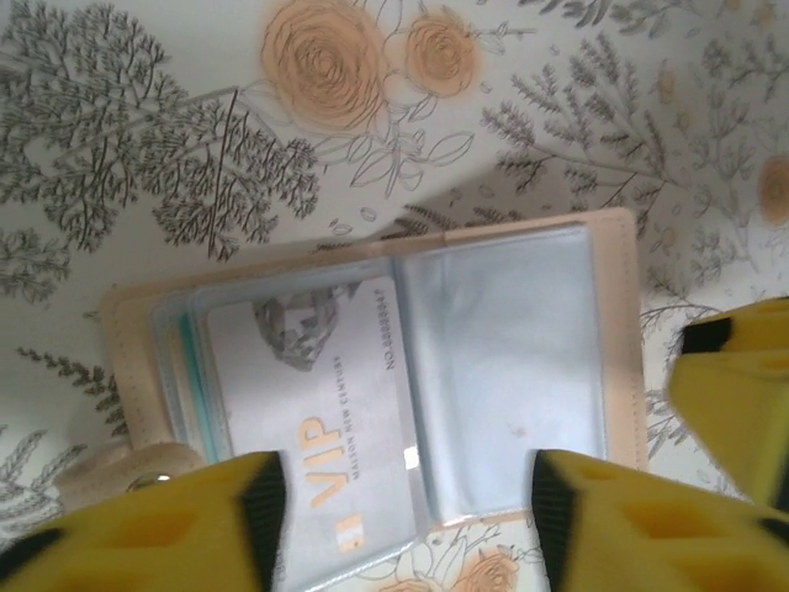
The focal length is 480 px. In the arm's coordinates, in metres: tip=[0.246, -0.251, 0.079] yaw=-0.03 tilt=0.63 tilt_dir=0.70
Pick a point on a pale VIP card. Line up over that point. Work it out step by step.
Pale VIP card: at (314, 426)
Spot straight below the gripper: (319, 406)
Offset right in the picture: about -0.001 m
Offset up in the picture: about -0.006 m
Picture right, in the arm's axes = (cos(yaw), sin(yaw)) = (cos(-0.03), sin(-0.03)) = (1.000, -0.030)
Picture up, in the arm's axes = (-sin(yaw), cos(yaw)) = (0.030, 1.000)
Move = offset right * picture right + offset up * picture up = -0.001 * (1.000, -0.030) + (-0.006) * (0.030, 1.000) = (-0.001, -0.006) m
New position = tip + move = (0.246, -0.251) + (-0.001, -0.006) = (0.245, -0.257) m
Distance to move = sqrt((-0.001)^2 + (-0.006)^2) = 0.006 m
Lined up to begin with (within 0.02 m)? 0.006 < 0.02, so yes
